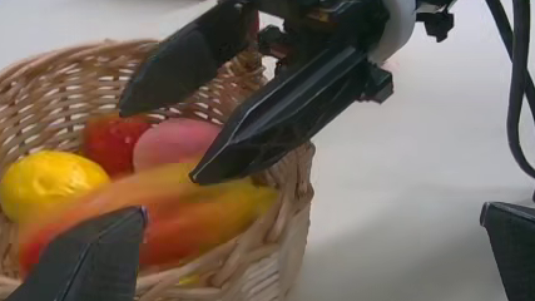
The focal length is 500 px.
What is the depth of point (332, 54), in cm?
17.7
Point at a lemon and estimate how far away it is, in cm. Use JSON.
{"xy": [50, 184], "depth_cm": 27.5}
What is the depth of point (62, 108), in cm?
31.0
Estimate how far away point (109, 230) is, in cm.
8.3
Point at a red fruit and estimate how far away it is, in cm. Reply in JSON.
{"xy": [117, 141], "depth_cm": 31.5}
